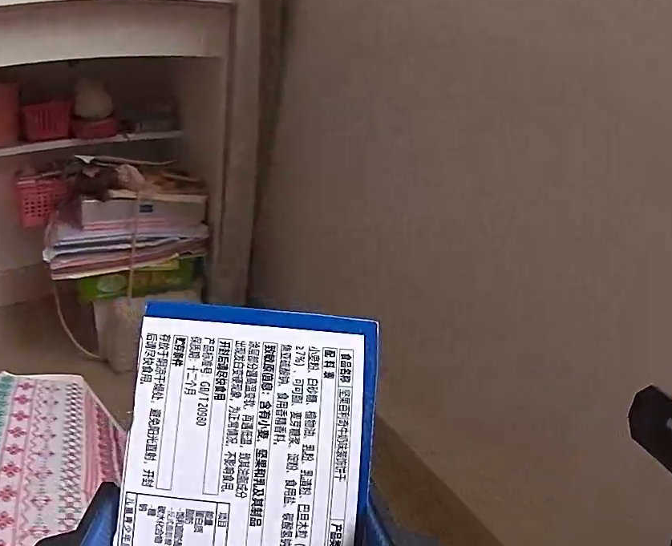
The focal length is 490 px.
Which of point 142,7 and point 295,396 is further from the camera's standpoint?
point 142,7

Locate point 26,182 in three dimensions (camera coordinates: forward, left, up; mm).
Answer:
(940, 670, 235)

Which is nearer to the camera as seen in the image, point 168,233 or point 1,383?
point 1,383

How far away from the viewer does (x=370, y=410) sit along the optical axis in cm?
11.0

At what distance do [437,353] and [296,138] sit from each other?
1.631 feet

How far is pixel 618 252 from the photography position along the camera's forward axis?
465mm

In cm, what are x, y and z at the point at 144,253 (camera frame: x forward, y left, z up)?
(89.9, 36.2, 4.5)

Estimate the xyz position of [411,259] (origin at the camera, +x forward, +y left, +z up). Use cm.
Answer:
(72.6, -11.2, 2.2)

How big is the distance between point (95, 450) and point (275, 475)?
397mm

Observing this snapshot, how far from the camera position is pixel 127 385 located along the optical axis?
2.947 feet

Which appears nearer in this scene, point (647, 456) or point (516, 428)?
point (647, 456)

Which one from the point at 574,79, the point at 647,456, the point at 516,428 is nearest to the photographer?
the point at 647,456

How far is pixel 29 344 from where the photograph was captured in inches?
38.07

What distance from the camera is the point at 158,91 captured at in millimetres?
1089

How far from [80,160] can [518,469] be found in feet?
3.00

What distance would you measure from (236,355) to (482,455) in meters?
0.60

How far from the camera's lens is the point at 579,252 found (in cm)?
50.5

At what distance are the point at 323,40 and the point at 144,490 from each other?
0.88 metres

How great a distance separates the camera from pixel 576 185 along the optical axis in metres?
0.50

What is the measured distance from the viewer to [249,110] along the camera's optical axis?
882mm

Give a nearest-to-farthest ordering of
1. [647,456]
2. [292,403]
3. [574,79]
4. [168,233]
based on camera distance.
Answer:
[292,403] → [647,456] → [574,79] → [168,233]

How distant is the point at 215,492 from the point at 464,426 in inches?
24.15

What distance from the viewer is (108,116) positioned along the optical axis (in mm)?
967
